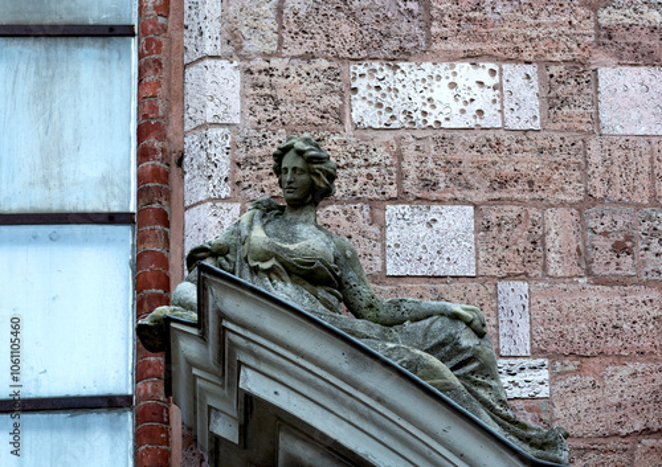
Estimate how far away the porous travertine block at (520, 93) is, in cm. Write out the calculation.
Edge pixels: (519, 64), (522, 129)
Physical span ≈ 25.7 cm
Span in the image = sqrt((522 - 519)^2 + (129 - 64)^2) = 65 px
Focal length ≈ 2840 px
Distance from the camera = focal length * physical span / span in the image = 2840 * 25.7 / 65 = 1122.9 cm
